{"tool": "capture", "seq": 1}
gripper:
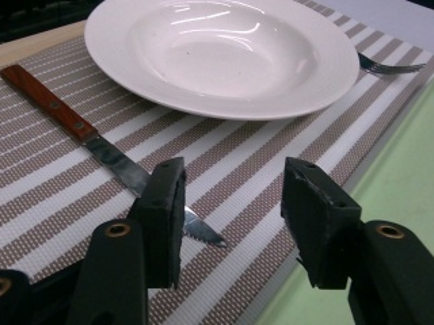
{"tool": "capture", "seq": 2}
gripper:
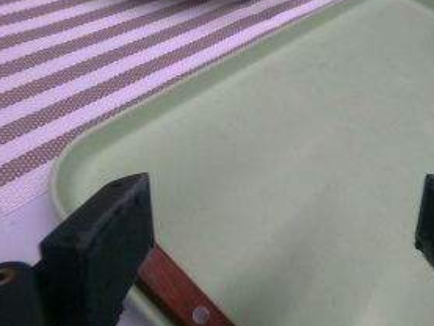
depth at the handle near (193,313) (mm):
129
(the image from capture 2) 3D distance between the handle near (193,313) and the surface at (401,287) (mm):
96
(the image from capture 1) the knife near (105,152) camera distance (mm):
178
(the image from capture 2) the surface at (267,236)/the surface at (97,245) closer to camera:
surface at (97,245)
